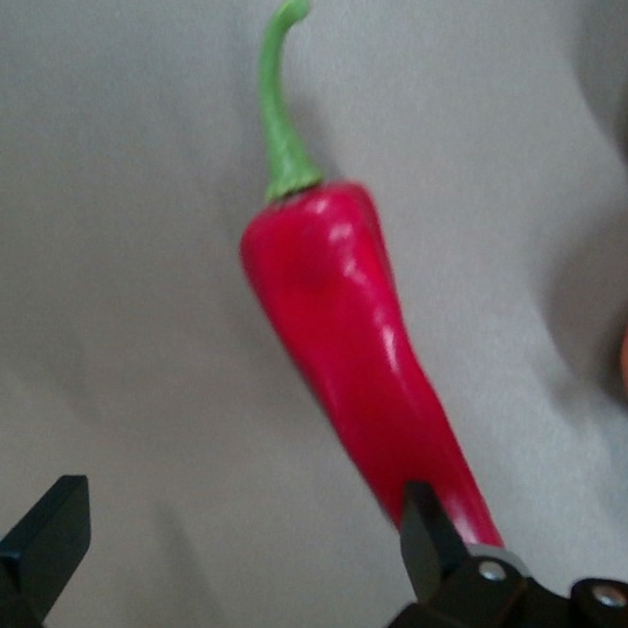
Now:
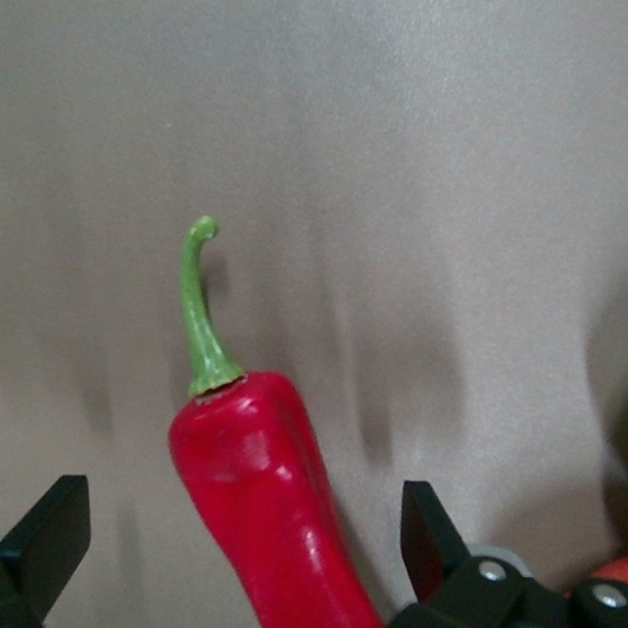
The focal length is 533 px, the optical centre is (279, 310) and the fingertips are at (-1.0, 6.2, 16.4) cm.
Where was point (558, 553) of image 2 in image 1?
[613, 292]
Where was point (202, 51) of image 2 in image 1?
out of view
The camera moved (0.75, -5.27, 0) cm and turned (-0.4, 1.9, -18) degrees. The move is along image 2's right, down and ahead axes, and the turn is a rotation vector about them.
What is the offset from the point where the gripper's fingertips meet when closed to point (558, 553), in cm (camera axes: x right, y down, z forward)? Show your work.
Match in image 1: (613, 292)
Lens distortion: small
With the camera's turn undone = (613, 292) rotated by (0.4, -1.9, 18) degrees = (579, 388)
Shift in y = 388 - 553 = -165 px
Pixels from centre = 388 - 310 = 78 px
Depth = (focal length * move down - pixels from centre * move ahead) / shift = (533 * (-5.27) - 78 * 0) / (-165) = (-2808.91 - 0) / (-165) = -2808.91 / (-165) = 17.0 cm
Right of the camera = (x - centre x) * depth / focal length = (558 - 279) * 17.0 / 533 = 8.9 cm
Down from the camera = (y - centre y) * depth / focal length = (553 - 310) * 17.0 / 533 = 7.8 cm
Offset = (right, down, depth) - fingertips = (8.9, 7.8, 17.0) - (-1.0, 6.2, 16.4) = (9.9, 1.6, 0.6) cm
Between the fingers? no
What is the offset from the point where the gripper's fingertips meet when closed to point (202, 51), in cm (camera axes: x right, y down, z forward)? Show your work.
Match in image 1: out of view, so can't triangulate
Depth by eye: about 16.6 cm
Right of the camera = (x - centre x) * depth / focal length = (202 - 279) * 16.6 / 533 = -2.4 cm
Down from the camera = (y - centre y) * depth / focal length = (51 - 310) * 16.6 / 533 = -8.1 cm
Offset = (right, down, depth) - fingertips = (-2.4, -8.1, 16.6) - (-1.0, 6.2, 16.4) = (-1.4, -14.3, 0.2) cm
Between the fingers? no
